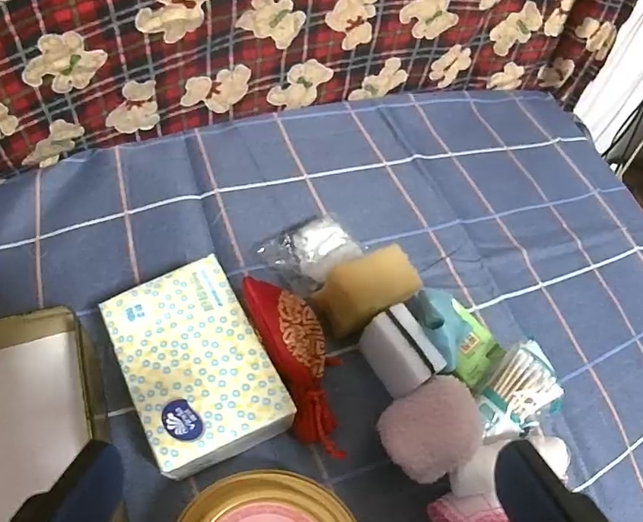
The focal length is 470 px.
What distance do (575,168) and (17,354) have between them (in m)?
0.66

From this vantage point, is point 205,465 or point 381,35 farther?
point 381,35

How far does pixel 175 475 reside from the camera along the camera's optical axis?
25.8 centimetres

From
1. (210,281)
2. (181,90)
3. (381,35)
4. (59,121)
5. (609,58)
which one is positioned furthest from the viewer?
(609,58)

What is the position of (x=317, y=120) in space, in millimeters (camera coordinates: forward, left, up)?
(516, 4, 161)

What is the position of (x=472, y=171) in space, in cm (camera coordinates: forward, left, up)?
(50.6, -17.1, 10.5)

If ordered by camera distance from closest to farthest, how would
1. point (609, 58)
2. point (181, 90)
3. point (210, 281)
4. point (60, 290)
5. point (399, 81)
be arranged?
point (210, 281)
point (60, 290)
point (181, 90)
point (399, 81)
point (609, 58)

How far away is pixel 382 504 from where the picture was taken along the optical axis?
0.953 ft

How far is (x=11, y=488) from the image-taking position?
0.808ft

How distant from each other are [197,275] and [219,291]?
2.1 centimetres

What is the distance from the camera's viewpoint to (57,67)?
337 millimetres

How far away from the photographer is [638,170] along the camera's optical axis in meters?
0.94

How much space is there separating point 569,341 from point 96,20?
51.1 centimetres

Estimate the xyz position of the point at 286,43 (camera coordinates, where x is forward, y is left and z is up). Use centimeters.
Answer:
(44.8, 3.5, 22.9)

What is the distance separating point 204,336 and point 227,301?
0.03 meters

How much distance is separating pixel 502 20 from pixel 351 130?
250mm

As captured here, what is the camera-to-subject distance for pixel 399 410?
0.30 meters

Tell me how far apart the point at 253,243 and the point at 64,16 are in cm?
26.2

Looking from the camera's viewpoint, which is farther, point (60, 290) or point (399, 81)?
point (399, 81)

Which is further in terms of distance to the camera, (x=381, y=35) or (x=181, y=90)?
(x=381, y=35)

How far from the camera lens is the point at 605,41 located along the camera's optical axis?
554 mm

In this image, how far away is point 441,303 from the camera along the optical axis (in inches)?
13.74

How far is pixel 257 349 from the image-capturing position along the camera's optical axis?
290 mm
